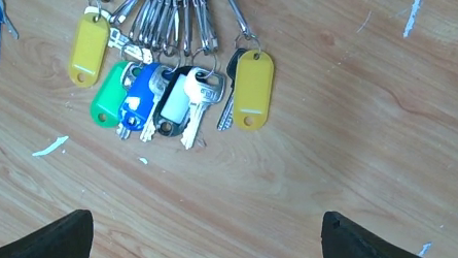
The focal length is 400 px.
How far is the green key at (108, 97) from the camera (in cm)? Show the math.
Physical size ≈ 4.4 cm
Endpoints: (102, 126), (117, 63)
Size in pixels = √((117 − 102)² + (126 − 63)²) = 65 px
Depth = focal length × physical size ÷ size in pixels = 400 × 4.4 ÷ 65 = 27.1 cm
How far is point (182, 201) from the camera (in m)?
0.278
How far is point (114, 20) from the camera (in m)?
0.248
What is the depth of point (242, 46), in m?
0.244
